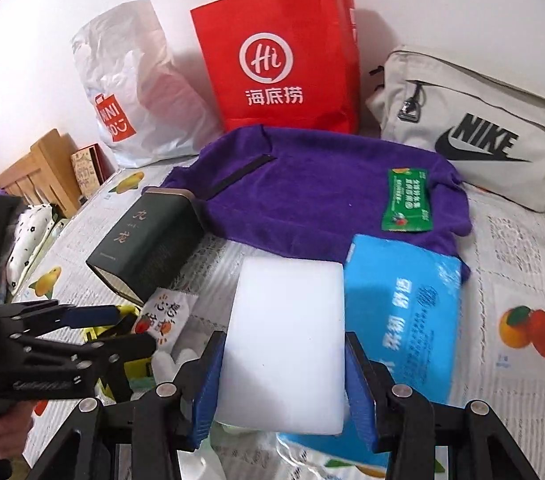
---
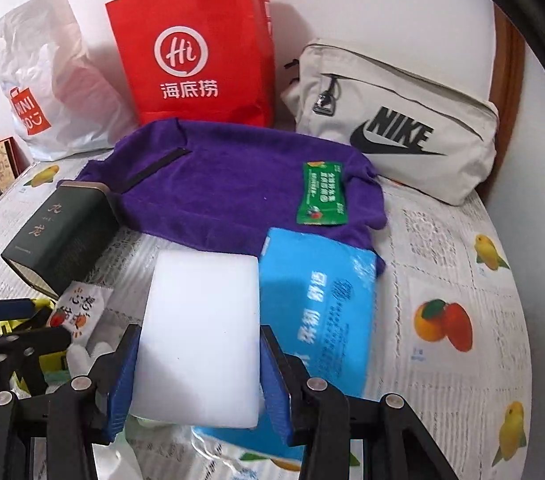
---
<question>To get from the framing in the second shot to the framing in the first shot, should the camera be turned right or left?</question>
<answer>left</answer>
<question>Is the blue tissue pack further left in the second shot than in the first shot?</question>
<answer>yes</answer>
